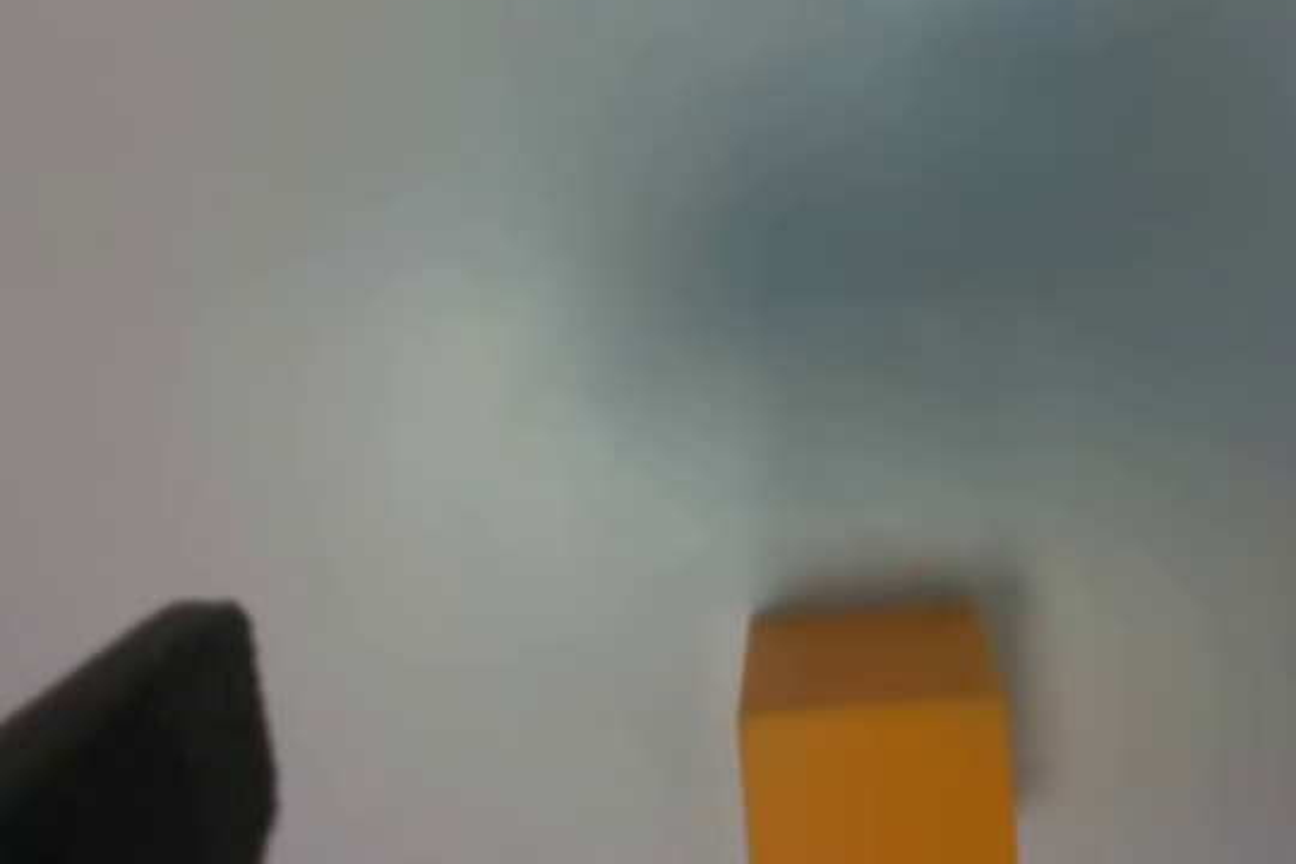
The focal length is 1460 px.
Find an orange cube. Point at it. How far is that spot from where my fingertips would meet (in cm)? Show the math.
Where the fingertips would meet: pixel (803, 654), depth: about 12.0 cm
Orange cube: pixel (877, 757), depth: about 20.8 cm
Forward = object depth - fingertip depth = 20.8 - 12.0 = 8.8 cm
Right of the fingertips: about 1.2 cm
Down from the fingertips: about 3.6 cm
Total distance = sqrt(forward^2 + right^2 + down^2) = sqrt(8.8^2 + 1.2^2 + 3.6^2) = 9.6 cm
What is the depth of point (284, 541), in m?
0.24
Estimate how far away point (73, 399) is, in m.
0.24
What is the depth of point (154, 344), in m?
0.24
